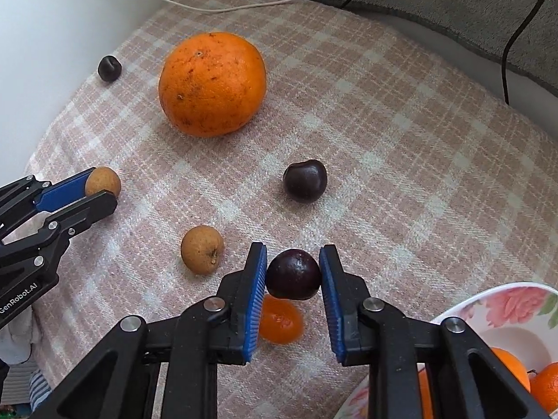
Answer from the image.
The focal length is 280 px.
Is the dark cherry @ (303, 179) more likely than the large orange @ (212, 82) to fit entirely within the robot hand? yes
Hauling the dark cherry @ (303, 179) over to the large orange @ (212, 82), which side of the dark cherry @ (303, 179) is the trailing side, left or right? right
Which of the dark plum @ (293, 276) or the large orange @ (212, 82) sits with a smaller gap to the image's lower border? the dark plum
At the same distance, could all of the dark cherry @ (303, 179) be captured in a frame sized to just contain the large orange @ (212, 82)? yes
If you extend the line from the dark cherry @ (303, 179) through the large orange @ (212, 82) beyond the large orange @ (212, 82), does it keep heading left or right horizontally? left
